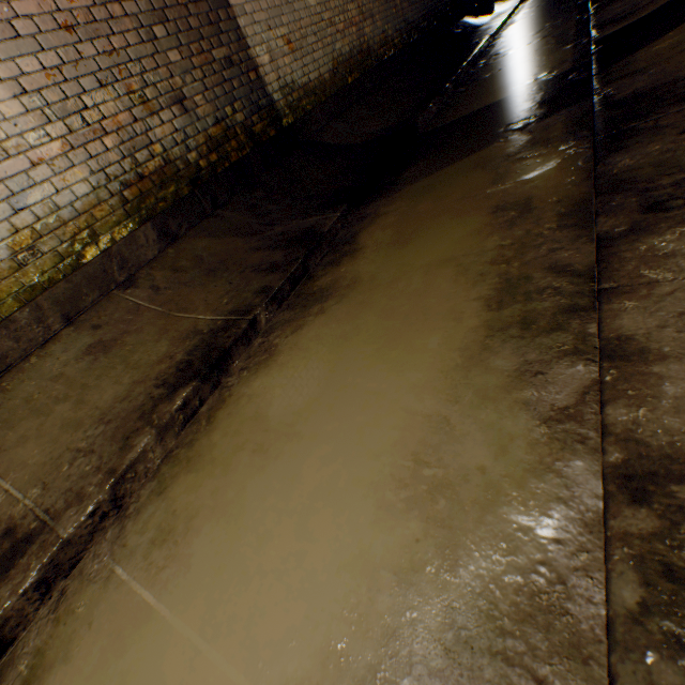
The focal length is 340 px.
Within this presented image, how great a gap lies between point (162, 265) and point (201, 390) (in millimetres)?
1514

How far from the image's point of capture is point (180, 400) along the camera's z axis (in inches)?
66.4

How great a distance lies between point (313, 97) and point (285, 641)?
5.73m

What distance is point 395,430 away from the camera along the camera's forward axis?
1148 mm

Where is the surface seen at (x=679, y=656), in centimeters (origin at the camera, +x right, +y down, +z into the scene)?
(49, 45, 49)

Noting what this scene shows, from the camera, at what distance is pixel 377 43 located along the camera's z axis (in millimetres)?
6262

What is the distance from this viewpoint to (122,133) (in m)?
2.82

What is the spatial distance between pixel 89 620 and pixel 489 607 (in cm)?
127

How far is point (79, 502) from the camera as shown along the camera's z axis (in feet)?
4.64

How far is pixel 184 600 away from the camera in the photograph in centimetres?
103

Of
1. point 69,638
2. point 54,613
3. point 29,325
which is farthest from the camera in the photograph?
point 29,325

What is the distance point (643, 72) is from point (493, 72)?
3.47 meters

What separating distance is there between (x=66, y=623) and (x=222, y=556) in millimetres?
620

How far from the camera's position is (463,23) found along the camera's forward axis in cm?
955

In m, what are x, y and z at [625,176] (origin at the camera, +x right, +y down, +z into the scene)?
(1.16, -0.68, 1.41)

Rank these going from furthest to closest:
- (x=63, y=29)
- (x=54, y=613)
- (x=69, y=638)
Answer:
(x=63, y=29), (x=54, y=613), (x=69, y=638)

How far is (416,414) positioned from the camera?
45.6 inches

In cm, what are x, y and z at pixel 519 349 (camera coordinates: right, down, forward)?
(61, 2, 117)

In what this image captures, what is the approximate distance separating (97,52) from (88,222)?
1.35 m

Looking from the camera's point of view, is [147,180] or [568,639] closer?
[568,639]

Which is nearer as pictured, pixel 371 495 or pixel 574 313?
pixel 371 495

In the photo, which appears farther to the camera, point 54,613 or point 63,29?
point 63,29

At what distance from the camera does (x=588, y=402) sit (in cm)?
94
